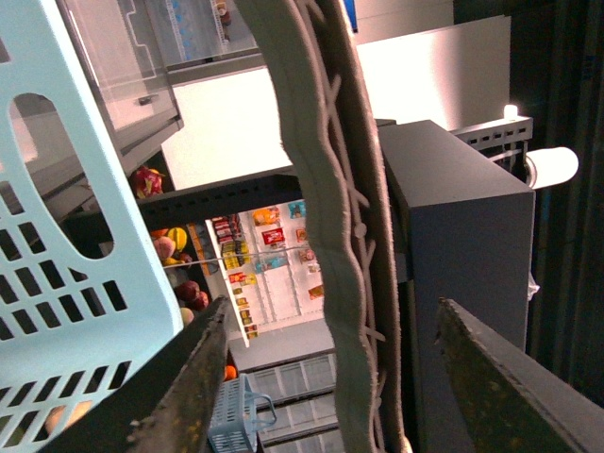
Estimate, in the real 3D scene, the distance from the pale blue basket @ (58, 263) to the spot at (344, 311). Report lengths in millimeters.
About 222 mm.
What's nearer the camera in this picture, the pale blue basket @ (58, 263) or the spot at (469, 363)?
The spot at (469, 363).
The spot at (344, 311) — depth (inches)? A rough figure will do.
About 3 in.
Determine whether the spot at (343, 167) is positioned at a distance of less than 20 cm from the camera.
Yes.
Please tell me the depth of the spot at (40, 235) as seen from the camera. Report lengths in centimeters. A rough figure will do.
About 23 cm.
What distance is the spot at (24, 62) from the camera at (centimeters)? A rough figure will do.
About 19 cm.
